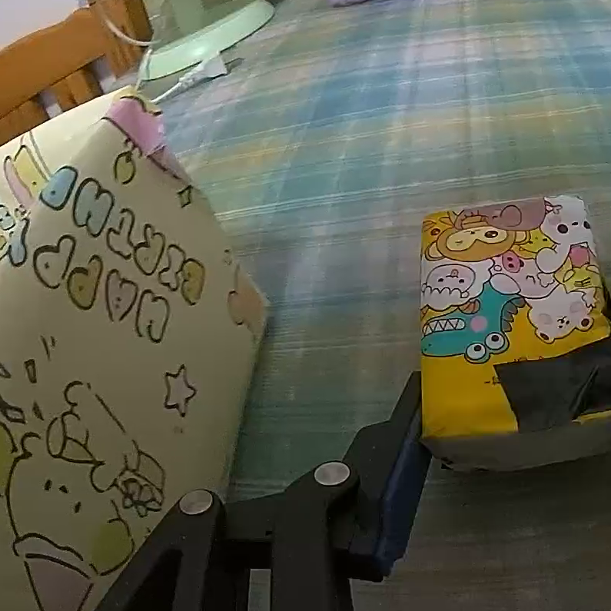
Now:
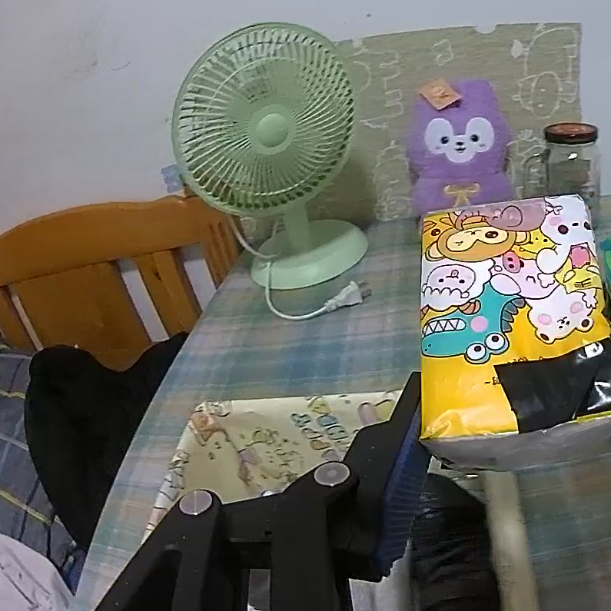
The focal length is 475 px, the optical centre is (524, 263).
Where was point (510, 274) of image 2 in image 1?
moved
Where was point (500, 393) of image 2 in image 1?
moved
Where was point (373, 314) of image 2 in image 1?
[230, 83]
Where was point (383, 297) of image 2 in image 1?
[251, 64]
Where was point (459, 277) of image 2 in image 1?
moved
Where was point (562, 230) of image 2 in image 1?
moved
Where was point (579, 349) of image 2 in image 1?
moved
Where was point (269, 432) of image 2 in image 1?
out of view
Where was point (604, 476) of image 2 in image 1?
hidden
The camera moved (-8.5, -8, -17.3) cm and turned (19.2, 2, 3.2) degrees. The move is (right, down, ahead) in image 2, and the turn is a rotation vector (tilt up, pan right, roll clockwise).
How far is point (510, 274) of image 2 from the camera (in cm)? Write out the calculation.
In image 1: it moved, so can't triangulate
Estimated depth ~ 12.5 cm
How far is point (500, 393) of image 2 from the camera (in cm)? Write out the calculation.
In image 1: it moved, so can't triangulate
Estimated depth ~ 10.2 cm
